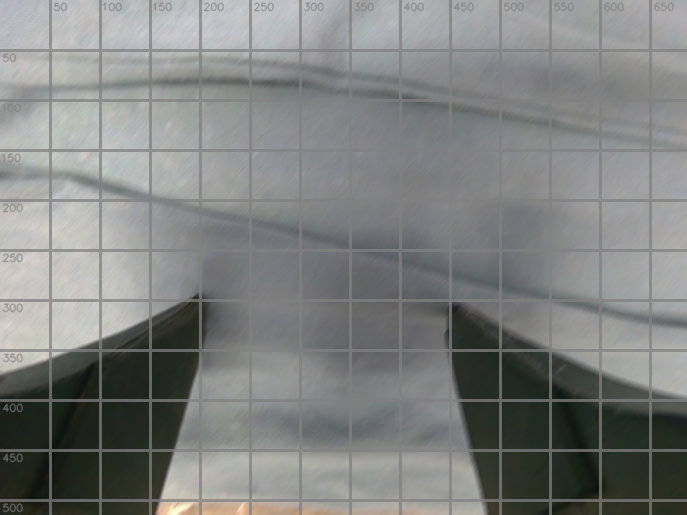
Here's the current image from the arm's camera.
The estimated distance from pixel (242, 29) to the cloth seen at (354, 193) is 6.0 cm.
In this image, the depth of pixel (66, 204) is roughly 13.5 cm.
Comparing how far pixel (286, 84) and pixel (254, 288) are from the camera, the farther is pixel (254, 288).
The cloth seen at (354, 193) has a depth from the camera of 14.4 cm.
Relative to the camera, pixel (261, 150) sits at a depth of 13.6 cm.
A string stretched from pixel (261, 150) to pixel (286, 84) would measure 2.2 cm.
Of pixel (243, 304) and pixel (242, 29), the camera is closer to pixel (242, 29).
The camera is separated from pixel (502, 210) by 15.0 cm.
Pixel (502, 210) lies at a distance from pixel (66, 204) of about 14.8 cm.
